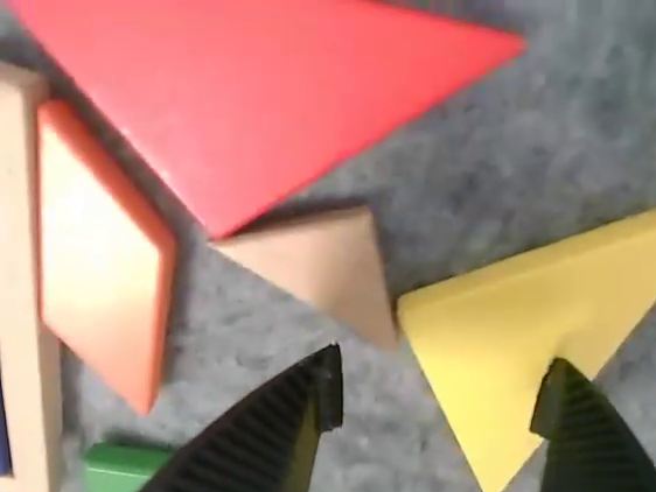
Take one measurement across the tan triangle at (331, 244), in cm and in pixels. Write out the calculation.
Real size: about 2.4 cm
Endpoints: (299, 300), (354, 206)
Size in pixels = sqrt((354 - 299)^2 + (300 - 206)^2) = 109 px
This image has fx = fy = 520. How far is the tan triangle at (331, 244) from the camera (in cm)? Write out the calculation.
Distance from the camera = focal length * real size / size in pixels = 520 * 2.4 / 109 = 11.4 cm
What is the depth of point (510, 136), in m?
0.103
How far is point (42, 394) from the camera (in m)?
0.129
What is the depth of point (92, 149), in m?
0.103
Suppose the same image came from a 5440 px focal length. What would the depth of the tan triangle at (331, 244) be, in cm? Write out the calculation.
Distance from the camera = focal length * real size / size in pixels = 5440 * 2.4 / 109 = 119.8 cm
